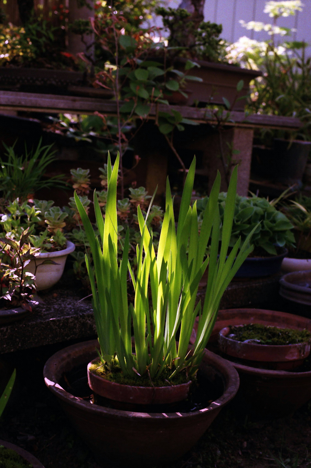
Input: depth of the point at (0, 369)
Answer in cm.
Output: 147 centimeters
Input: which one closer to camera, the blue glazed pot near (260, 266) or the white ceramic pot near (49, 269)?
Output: the white ceramic pot
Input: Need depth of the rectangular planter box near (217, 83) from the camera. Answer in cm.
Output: 251 centimeters
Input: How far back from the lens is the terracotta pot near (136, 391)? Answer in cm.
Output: 122 centimeters
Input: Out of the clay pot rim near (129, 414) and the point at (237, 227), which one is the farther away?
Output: the point at (237, 227)
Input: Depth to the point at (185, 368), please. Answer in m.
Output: 1.28 meters
